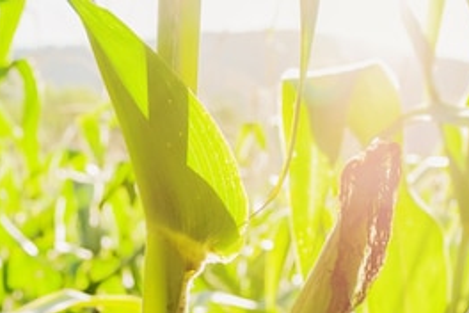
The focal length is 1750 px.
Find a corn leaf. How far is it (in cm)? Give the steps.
Location: (324, 139)
Edges: (301, 269), (357, 66)
Size in the image = √((357 − 301)² + (269 − 66)²) = 211 px
True size ≈ 12.3 cm
Depth = focal length × true size ÷ size in the image = 1750 × 12.3 ÷ 211 = 102.0 cm
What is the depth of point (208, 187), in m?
0.75
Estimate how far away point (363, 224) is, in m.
0.75
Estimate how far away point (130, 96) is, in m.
0.74
